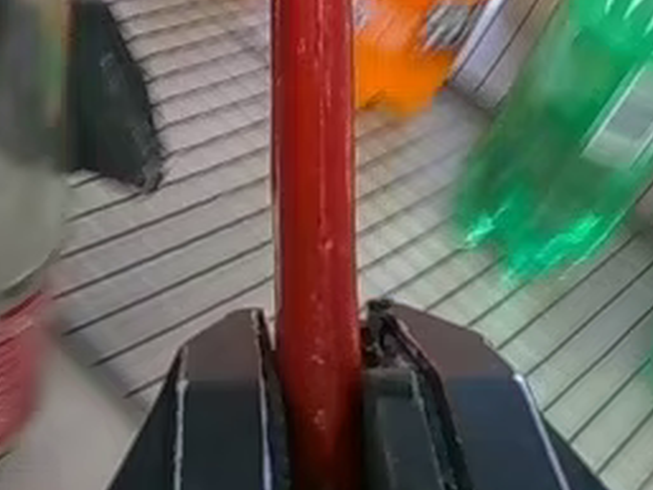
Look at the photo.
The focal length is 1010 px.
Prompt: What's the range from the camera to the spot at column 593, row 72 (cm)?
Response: Estimated at 32.4 cm.

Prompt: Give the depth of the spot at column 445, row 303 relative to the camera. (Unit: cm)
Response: Looks like 35.1 cm.

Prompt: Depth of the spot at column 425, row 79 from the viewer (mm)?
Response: 401 mm.

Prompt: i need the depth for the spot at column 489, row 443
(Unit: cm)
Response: The spot at column 489, row 443 sits about 7.1 cm away.

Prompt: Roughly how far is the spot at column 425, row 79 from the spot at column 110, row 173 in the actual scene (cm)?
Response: I'd say 25.8 cm.

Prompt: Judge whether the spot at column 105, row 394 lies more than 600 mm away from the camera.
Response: Nope

